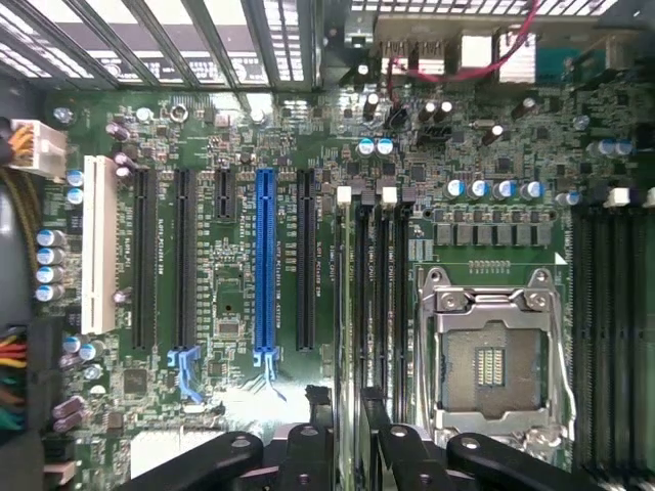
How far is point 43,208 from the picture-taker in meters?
0.209

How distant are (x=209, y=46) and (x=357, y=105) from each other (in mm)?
81

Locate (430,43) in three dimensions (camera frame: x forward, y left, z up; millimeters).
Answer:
(197, -51, 102)

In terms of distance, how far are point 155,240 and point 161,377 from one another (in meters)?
0.072

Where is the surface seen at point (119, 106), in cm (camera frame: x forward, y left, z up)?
(21.2, 11.0, 7.6)

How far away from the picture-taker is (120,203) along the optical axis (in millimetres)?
210

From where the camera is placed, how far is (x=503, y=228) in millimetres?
210

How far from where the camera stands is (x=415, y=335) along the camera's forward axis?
0.212 m

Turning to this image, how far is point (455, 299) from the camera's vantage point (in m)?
0.209

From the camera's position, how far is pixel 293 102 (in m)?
0.214

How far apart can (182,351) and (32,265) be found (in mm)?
91

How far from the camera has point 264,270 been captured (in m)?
0.206

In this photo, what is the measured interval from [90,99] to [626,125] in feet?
0.953

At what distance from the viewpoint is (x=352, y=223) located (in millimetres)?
212
